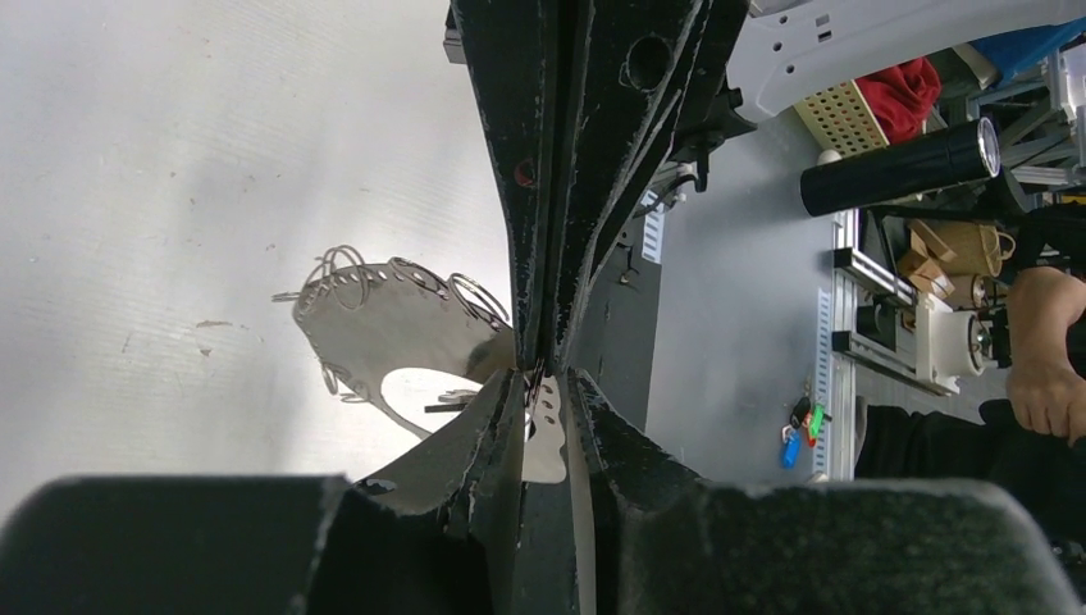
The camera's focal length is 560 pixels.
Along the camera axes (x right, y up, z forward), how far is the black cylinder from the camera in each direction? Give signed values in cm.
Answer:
(47.0, 18.2, 64.3)
